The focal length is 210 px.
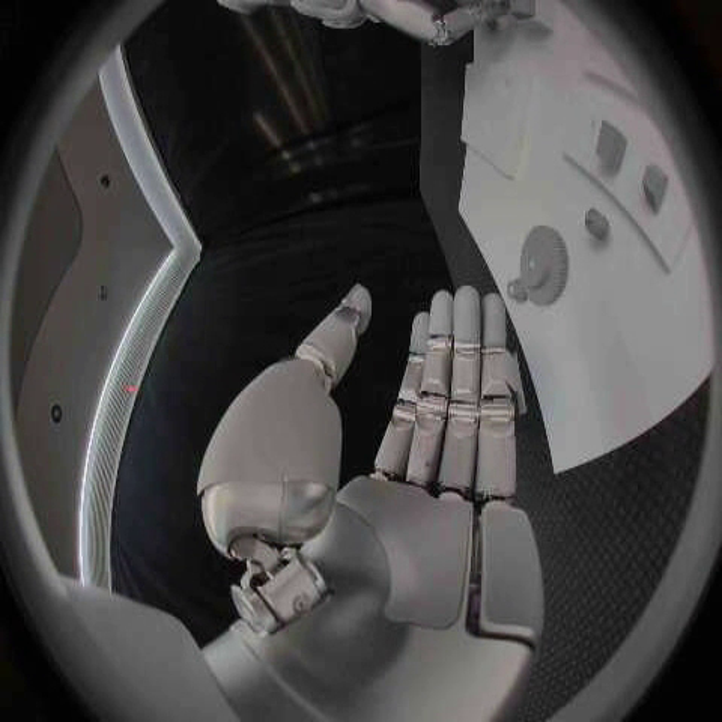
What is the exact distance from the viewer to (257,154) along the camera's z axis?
98.8 centimetres

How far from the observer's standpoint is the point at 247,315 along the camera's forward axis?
112.2 centimetres

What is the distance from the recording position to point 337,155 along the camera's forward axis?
1069 mm

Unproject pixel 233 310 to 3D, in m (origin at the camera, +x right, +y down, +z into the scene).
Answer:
(-0.851, -0.277, 1.164)

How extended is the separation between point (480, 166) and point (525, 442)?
1.019ft

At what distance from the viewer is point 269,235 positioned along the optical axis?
1.450 metres

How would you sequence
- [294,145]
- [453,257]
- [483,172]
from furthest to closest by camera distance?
[294,145]
[453,257]
[483,172]

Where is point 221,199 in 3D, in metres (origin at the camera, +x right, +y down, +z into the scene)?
(-1.164, -1.074, 1.227)

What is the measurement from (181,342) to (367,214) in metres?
1.582

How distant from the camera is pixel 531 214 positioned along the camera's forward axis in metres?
0.144

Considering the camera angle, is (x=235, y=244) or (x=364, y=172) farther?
(x=235, y=244)

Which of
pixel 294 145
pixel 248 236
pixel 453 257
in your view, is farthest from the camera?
pixel 248 236

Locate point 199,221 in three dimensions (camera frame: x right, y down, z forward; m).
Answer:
(-1.523, -1.047, 1.351)

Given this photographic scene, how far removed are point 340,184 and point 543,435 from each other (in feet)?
5.208

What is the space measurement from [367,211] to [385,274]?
0.586 metres

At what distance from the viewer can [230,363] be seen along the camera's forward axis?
1001 mm

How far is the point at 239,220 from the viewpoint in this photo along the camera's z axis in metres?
1.434

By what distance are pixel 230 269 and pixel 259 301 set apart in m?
0.553

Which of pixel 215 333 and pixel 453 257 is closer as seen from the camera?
pixel 453 257

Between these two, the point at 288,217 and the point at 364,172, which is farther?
the point at 288,217

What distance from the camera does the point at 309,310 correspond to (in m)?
1.053

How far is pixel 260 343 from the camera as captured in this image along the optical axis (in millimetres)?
1016

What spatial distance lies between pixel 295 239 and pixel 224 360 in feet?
2.748
